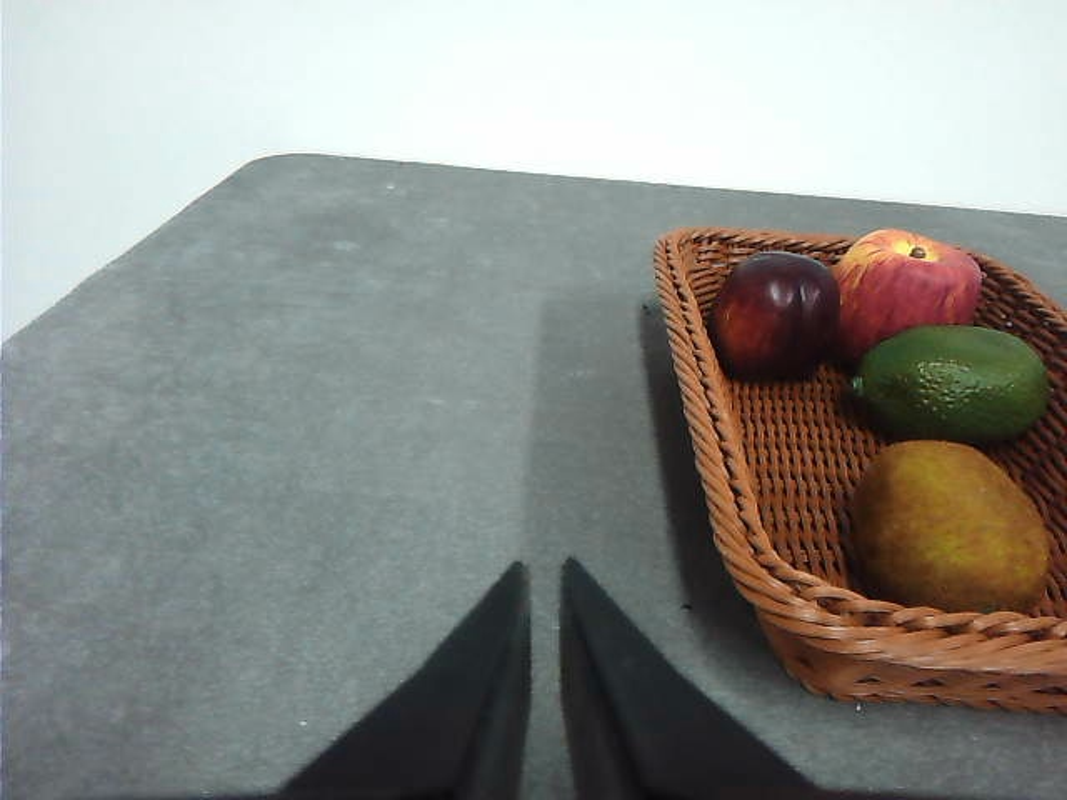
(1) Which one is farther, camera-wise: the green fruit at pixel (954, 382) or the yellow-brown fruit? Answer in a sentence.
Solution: For the green fruit at pixel (954, 382) versus the yellow-brown fruit, the deeper object is the green fruit.
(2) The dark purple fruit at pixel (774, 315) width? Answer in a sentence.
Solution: The real width of the dark purple fruit at pixel (774, 315) is roughly 6.1cm.
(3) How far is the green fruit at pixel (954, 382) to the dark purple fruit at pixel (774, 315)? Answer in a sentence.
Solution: The direct distance between the green fruit at pixel (954, 382) and the dark purple fruit at pixel (774, 315) works out to 8.2cm.
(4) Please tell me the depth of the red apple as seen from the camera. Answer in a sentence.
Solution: In camera coordinates, the red apple has a depth of 36.0cm.
